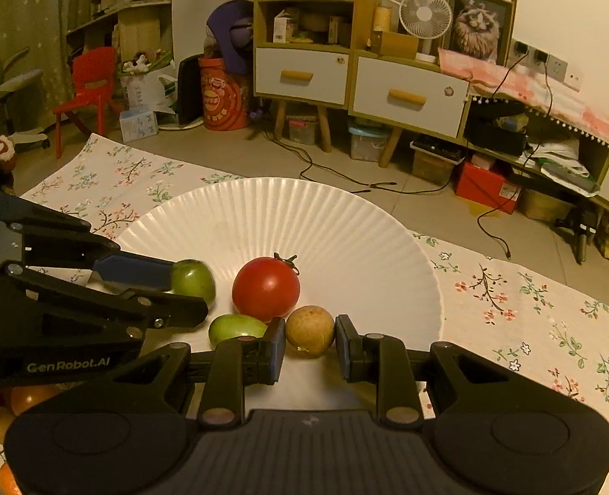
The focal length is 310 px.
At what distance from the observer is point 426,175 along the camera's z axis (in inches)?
40.59

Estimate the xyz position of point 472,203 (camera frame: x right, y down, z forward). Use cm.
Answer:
(57.5, -15.4, 95.4)

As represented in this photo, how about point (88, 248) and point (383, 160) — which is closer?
point (88, 248)

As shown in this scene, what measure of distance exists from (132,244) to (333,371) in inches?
6.14

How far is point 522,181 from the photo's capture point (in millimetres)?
831

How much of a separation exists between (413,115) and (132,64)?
4.487 ft

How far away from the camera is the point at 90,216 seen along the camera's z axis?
0.272 meters

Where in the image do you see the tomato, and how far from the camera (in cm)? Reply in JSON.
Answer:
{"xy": [266, 289], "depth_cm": 17.4}

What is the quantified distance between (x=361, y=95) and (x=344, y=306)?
3.074ft

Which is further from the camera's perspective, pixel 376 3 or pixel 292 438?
pixel 376 3

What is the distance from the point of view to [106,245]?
0.146 meters

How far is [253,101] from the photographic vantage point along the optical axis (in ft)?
4.067

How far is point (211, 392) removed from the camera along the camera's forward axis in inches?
2.54

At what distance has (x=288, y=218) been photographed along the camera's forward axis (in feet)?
0.765

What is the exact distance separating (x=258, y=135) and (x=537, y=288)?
4.063 ft

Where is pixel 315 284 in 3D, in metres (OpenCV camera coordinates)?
(0.007, 0.024, 0.207)

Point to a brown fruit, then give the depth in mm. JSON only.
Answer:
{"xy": [310, 331], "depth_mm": 134}

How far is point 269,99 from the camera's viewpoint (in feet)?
3.904
